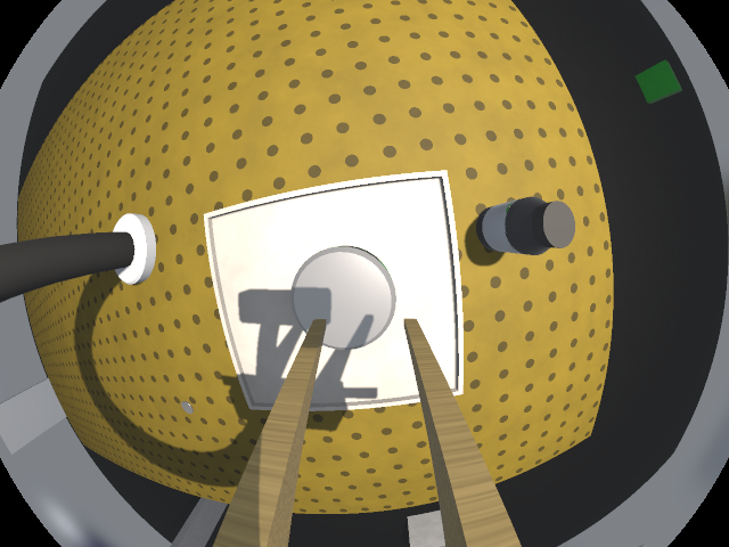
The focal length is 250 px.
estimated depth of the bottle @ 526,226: 14cm
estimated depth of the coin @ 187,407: 26cm
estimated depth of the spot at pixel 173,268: 24cm
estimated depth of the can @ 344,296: 19cm
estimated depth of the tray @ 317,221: 22cm
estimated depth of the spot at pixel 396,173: 22cm
